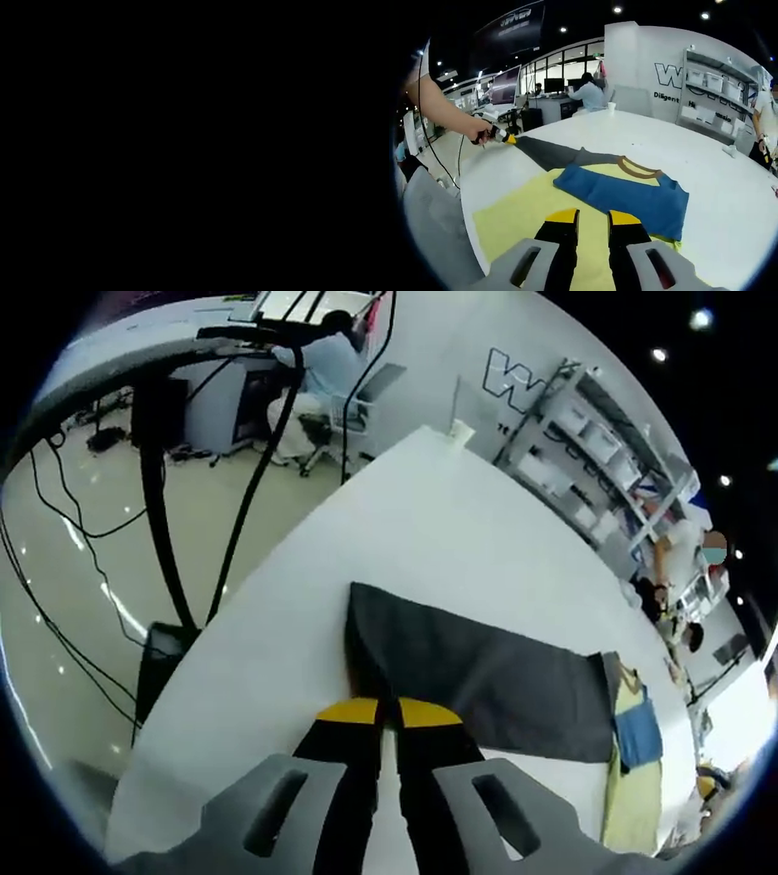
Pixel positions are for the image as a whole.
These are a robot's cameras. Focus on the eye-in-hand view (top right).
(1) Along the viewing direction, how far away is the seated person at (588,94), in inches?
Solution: 77.0 inches.
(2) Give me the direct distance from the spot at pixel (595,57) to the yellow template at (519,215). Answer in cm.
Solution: 391.2 centimetres.
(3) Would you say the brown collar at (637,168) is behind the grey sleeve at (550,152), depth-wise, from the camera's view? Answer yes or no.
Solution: No.
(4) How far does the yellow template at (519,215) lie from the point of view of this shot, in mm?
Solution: 202 millimetres.
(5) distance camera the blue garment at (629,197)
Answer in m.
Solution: 0.256 metres.
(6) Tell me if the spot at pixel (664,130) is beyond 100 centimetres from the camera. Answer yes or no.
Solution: No.
